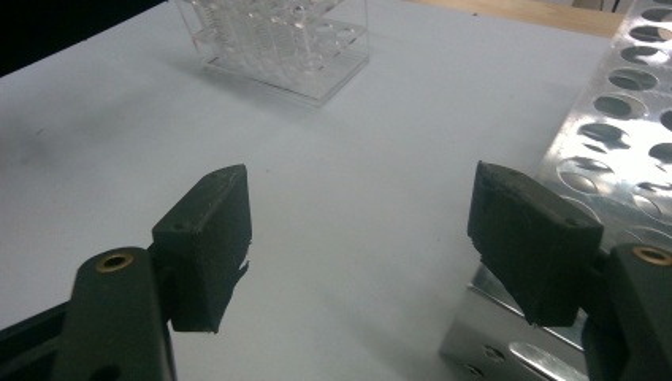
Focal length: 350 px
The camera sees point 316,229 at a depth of 21.3cm.
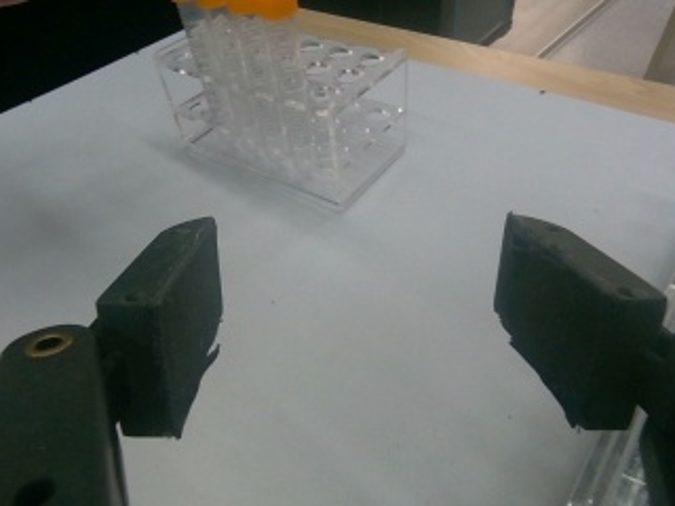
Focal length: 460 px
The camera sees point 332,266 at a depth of 26.3cm.
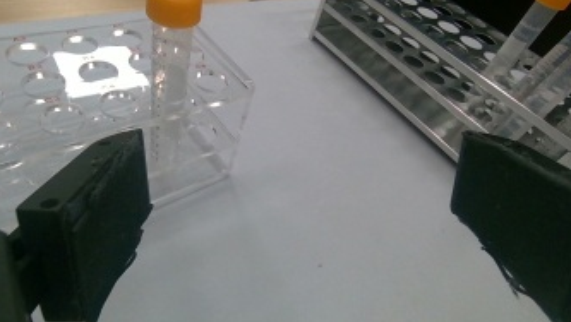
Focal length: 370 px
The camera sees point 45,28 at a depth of 28.5cm.
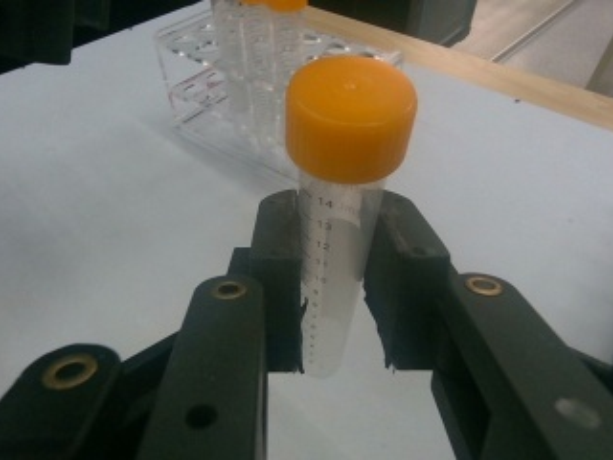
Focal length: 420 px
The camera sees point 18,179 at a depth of 29.4cm.
